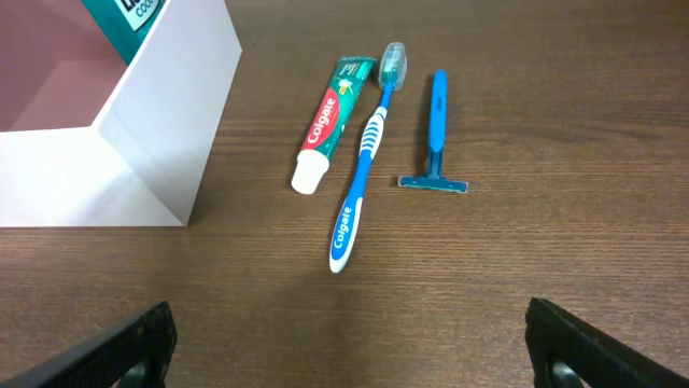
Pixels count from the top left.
You point straight at the toothpaste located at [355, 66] after moving 10 millimetres right and 46 millimetres up.
In the camera picture, the vertical way to aim at the toothbrush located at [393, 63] is up.
In this image, the toothbrush sits on the gripper's right.
For the fingertips to be even with the toothbrush, the arm must advance 217 millimetres.
